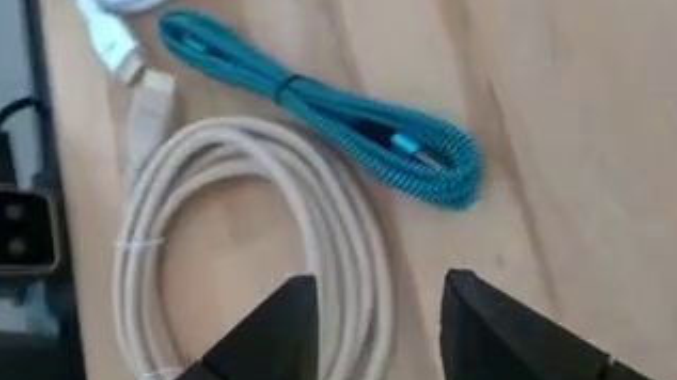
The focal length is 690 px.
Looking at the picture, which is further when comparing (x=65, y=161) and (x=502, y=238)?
(x=65, y=161)

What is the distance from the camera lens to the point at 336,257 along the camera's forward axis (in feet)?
0.802

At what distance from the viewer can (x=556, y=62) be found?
0.224 m

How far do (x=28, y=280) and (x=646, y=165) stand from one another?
273 mm

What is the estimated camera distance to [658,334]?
7.91 inches

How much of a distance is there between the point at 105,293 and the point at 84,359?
37mm

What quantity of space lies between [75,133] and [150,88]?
7.1 centimetres

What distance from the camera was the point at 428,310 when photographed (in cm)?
24.0

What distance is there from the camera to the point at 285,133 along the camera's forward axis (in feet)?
0.866

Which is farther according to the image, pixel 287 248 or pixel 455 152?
pixel 287 248

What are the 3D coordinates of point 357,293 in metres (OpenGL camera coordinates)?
(0.006, -0.036, -0.243)

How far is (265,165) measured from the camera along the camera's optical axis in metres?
0.247

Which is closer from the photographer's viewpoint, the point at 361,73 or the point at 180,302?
the point at 361,73

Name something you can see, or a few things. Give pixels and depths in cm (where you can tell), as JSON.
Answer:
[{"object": "wooden table", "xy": [648, 50], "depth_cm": 20.9}, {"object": "teal braided USB cable", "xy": [327, 129]}, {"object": "beige coiled USB cable", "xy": [242, 274]}]

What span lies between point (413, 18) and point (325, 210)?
0.254 ft

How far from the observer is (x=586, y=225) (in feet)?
0.703

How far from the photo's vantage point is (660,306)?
7.92 inches

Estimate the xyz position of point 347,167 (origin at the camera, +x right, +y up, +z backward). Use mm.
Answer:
(3, 8, -257)
